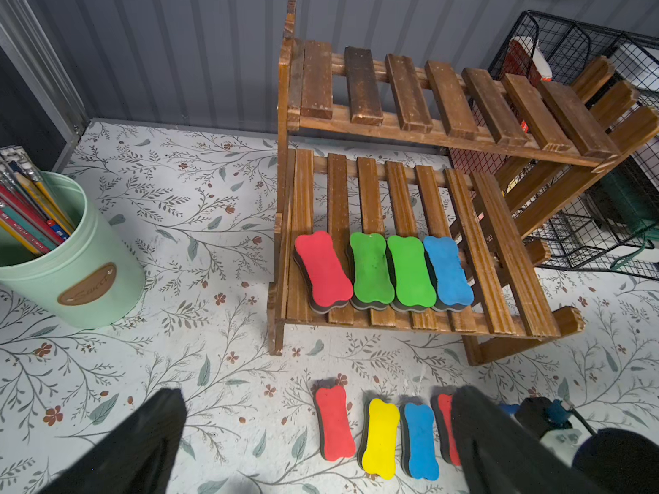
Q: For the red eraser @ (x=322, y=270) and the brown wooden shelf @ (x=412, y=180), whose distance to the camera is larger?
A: brown wooden shelf
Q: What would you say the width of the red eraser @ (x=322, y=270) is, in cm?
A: 3.6
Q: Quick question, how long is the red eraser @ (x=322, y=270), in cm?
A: 7.0
